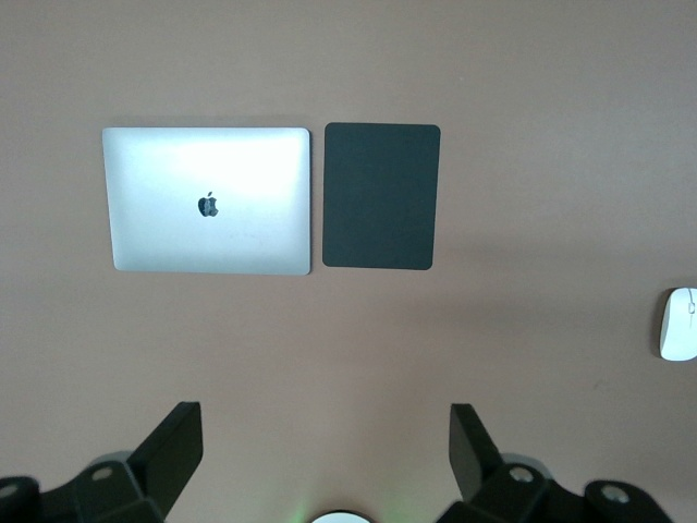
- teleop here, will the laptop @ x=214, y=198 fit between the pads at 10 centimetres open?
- no
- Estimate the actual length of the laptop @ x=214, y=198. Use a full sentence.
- Measured along its longest side, the laptop @ x=214, y=198 is about 30.3 centimetres.
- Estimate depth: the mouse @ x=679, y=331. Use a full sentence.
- Relative to the camera, the mouse @ x=679, y=331 sits at a depth of 61.1 centimetres.
